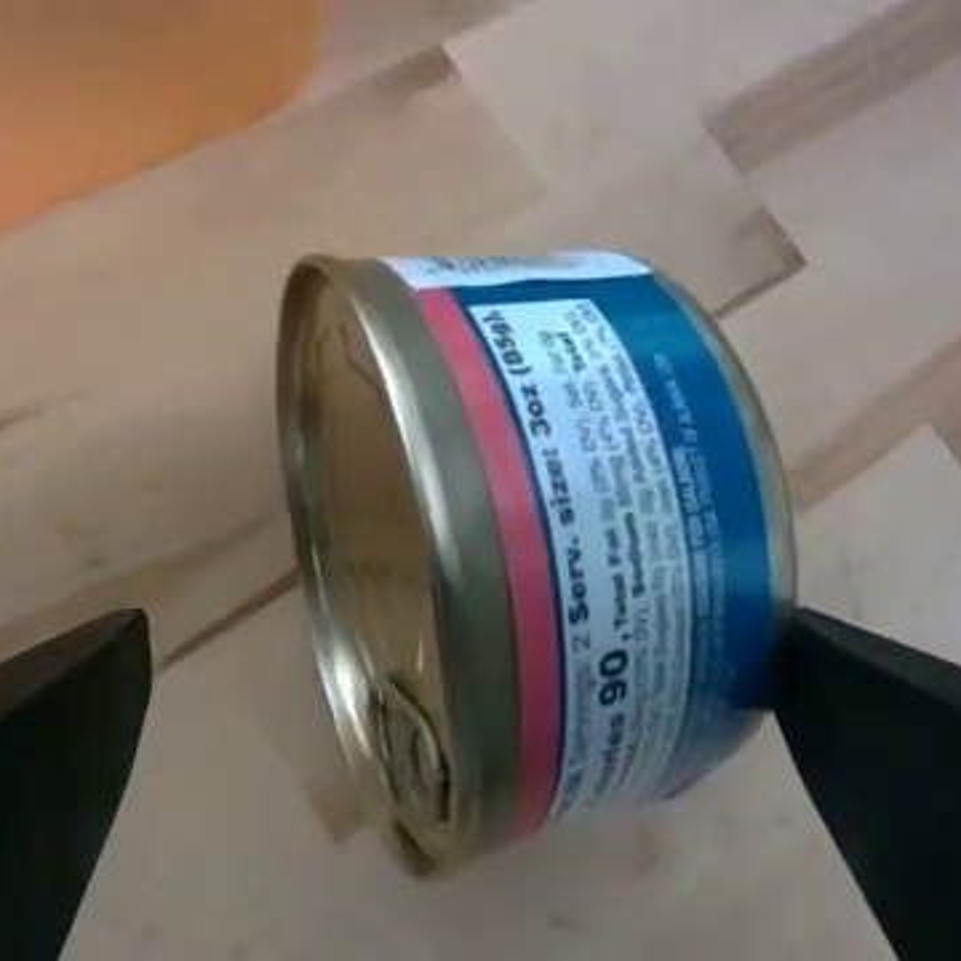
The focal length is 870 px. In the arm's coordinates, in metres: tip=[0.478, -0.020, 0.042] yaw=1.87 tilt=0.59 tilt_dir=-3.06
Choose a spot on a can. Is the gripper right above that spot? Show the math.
Can: at (551, 535)
Where the gripper would land: (463, 639)
Gap right in the picture ≈ 0.003 m
Gap up in the picture ≈ 0.009 m
Picture right, in the arm's axes = (cos(yaw), sin(yaw)) = (cos(1.87), sin(1.87)) = (-0.295, 0.956)
Picture up, in the arm's axes = (-sin(yaw), cos(yaw)) = (-0.956, -0.295)
Move = gap right × picture right + gap up × picture up = 0.003 × (-0.295, 0.956) + 0.009 × (-0.956, -0.295) = (-0.009, 0.000) m
New position = tip + move = (0.478, -0.020) + (-0.009, 0.000) = (0.469, -0.020) m
Distance to move = √((-0.009)² + 0.000²) = 0.009 m
Lined up (within 0.02 m)? 0.009 < 0.02, so yes
